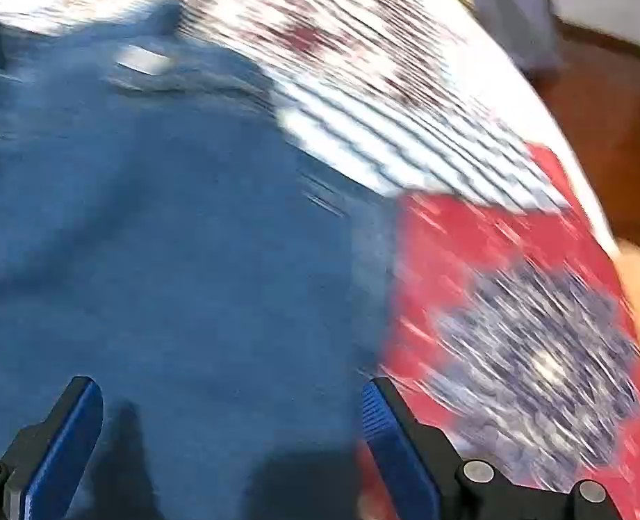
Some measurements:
Of pixel <547, 11> and pixel <342, 96>, the one nearer the lens is pixel <342, 96>.
Pixel <424, 80> lies at roughly 12.8 in from the camera.
The distance from pixel <424, 80> to pixel <24, 516> is 14.2 in.
In camera coordinates, pixel <24, 516> has a depth of 2.0 in.
The actual distance between pixel <342, 96> and pixel <547, 11> is close to 48.1 in.
The image puts pixel <33, 436> at a depth of 2.8 in.
